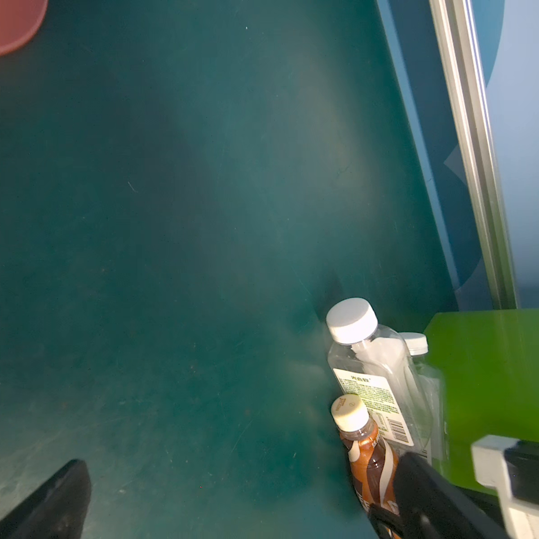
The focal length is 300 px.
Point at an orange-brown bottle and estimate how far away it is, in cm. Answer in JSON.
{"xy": [372, 457], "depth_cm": 26.7}
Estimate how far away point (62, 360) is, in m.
0.153
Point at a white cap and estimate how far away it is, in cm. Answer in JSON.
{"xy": [351, 319], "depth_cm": 25.4}
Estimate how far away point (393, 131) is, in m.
0.394
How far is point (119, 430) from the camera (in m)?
0.170
